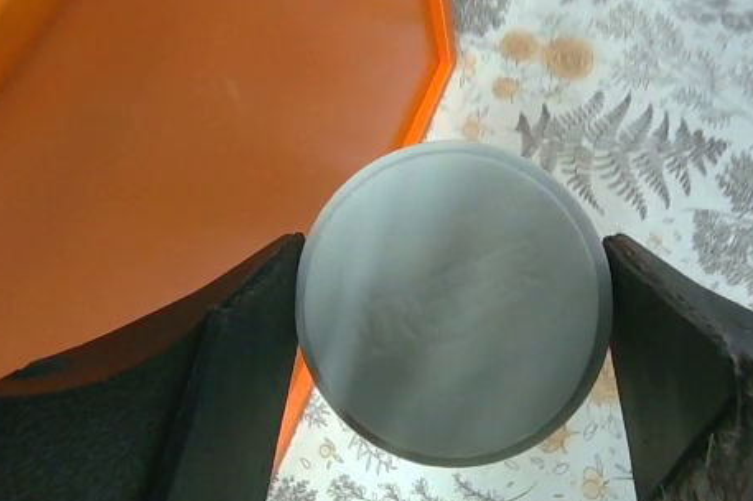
Input: how wide would u say the pale round lid seen at (457, 284) is
a. 1.2 inches
b. 4.8 inches
c. 2.4 inches
Output: c
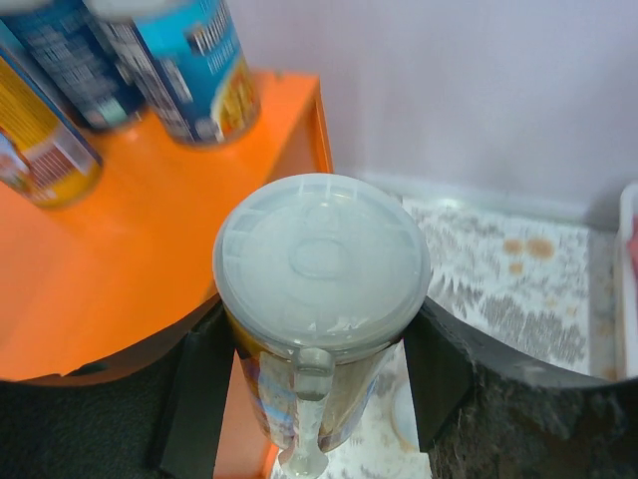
Input: how wide would u say the white lid seen at (322, 259) is
a. 2.4 inches
b. 5.0 inches
c. 10.1 inches
d. 1.2 inches
Output: a
